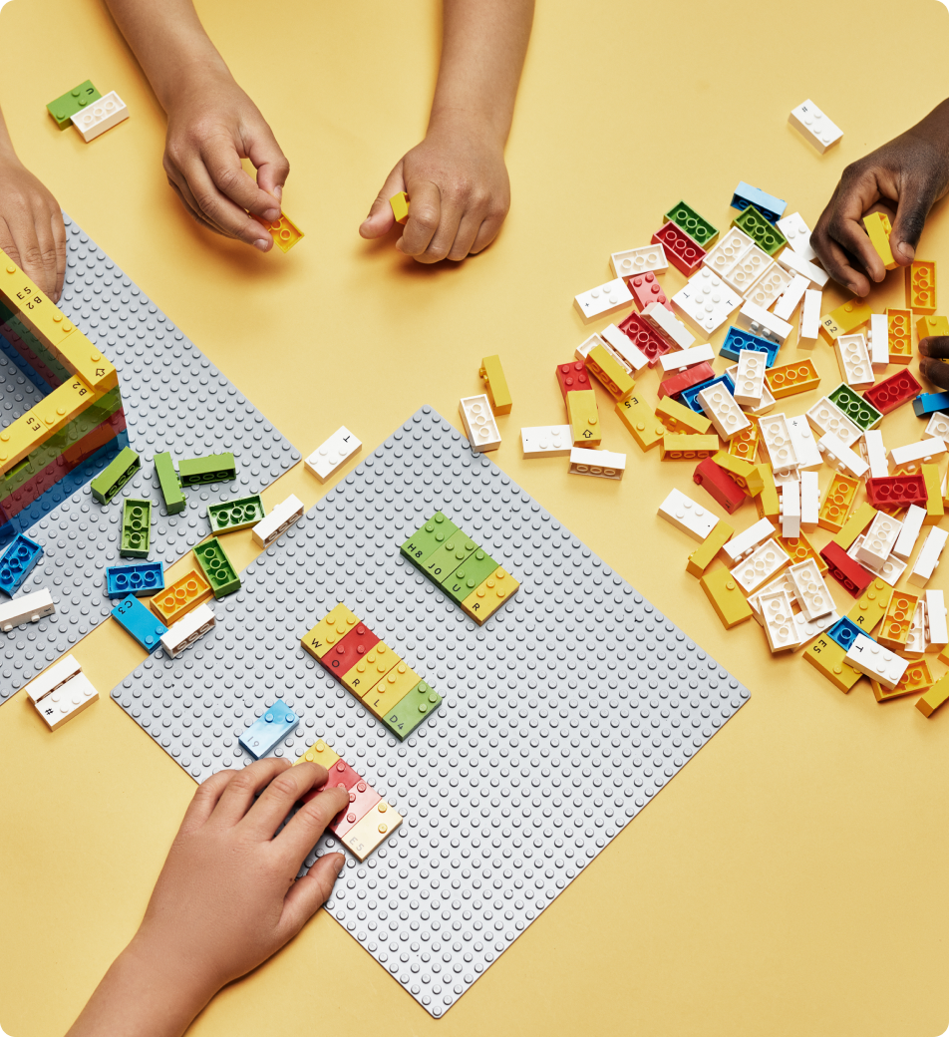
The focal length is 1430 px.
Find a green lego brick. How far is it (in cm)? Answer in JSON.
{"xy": [216, 567], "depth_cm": 78.9}
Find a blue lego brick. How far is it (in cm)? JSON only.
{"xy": [268, 729], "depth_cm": 76.6}
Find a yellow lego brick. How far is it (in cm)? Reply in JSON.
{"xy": [725, 597], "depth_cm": 80.0}
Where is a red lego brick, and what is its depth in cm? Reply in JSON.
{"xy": [893, 392], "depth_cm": 84.6}
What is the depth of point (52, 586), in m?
0.79
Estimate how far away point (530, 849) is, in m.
0.76
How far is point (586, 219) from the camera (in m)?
0.88
